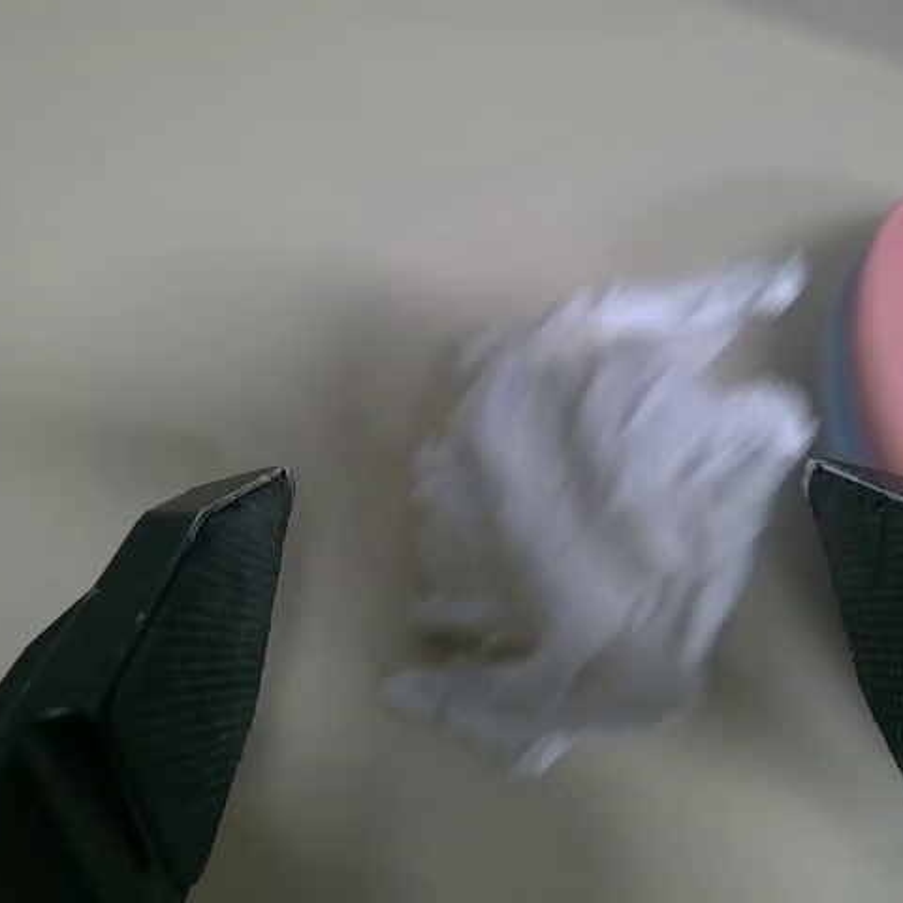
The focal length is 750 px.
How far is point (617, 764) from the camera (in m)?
0.106
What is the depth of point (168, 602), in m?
0.065
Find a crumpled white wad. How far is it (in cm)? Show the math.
Position in the image: (604, 497)
Endpoints: (448, 419), (753, 558)
Apparent size = √((753 - 448)² + (558 - 419)²) = 335 px
True size ≈ 4.8 cm
Depth = focal length × true size / apparent size = 750 × 4.8 / 335 = 10.7 cm
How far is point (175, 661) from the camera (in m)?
0.066
